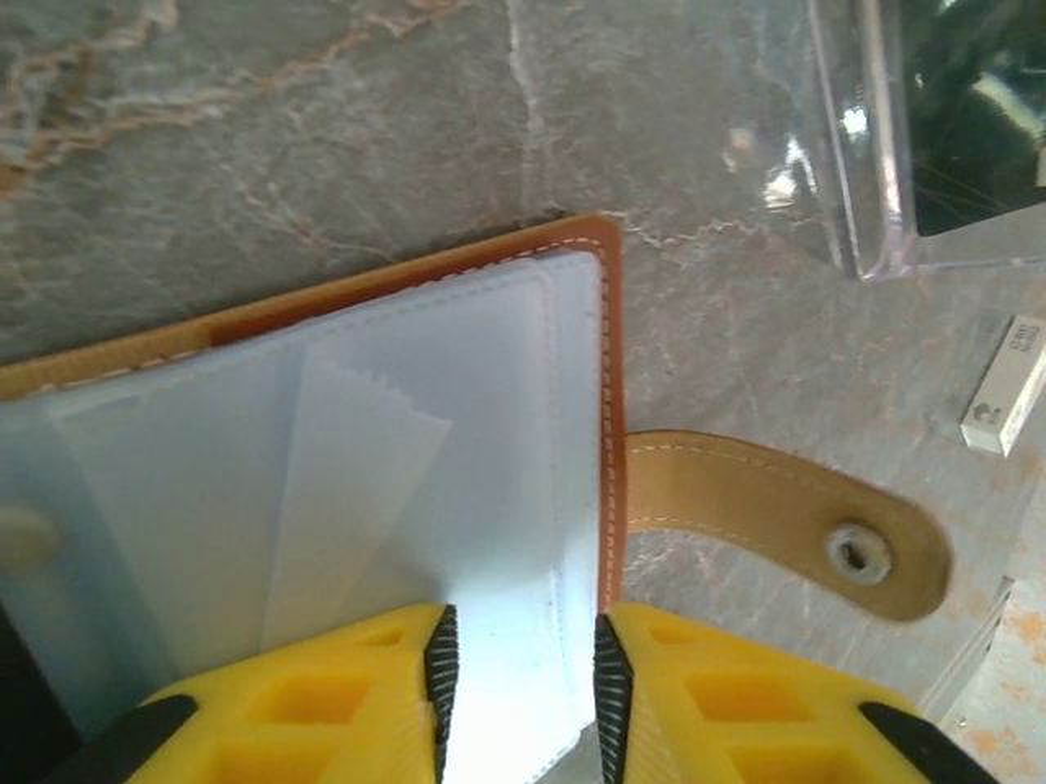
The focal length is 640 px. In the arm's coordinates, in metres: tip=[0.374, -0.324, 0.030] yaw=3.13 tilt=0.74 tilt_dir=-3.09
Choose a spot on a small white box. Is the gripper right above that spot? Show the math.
Small white box: at (1001, 407)
Spot straight below the gripper: (491, 605)
Error right in the image ≈ 0.263 m
Error up in the image ≈ -0.047 m, ignoring height (the point only appears above the landing spot because of the viewpoint)
Image right, in the arm's axes = (cos(yaw), sin(yaw)) = (cos(3.13), sin(3.13)) = (-1.000, 0.012)
Image up, in the arm's axes = (-sin(yaw), cos(yaw)) = (-0.012, -1.000)
Move = error right × image right + error up × image up = 0.263 × (-1.000, 0.012) + (-0.047) × (-0.012, -1.000) = (-0.262, 0.050) m
Target = tip + move = (0.374, -0.324) + (-0.262, 0.050) = (0.112, -0.274) m
Length of the move = √((-0.262)² + 0.050²) = 0.267 m
Lined up (within 0.02 m)? 0.267 ≥ 0.02, so no
